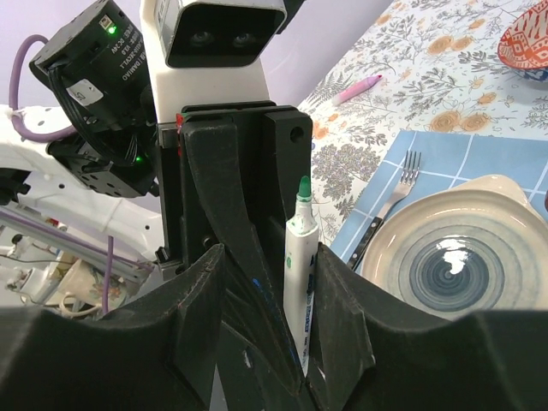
**Question:** Where's the fork at (412, 163) relative to the claw, left or right?
**Answer:** Right.

**Question:** Relative to where the hand is now, is the small green cap at (305, 187) left or right?
**Answer:** Right.

**Question:** find the forward offset of the fork at (412, 163) from the fingertips along the approach axis
Roughly is fine.
**Answer:** 25cm.

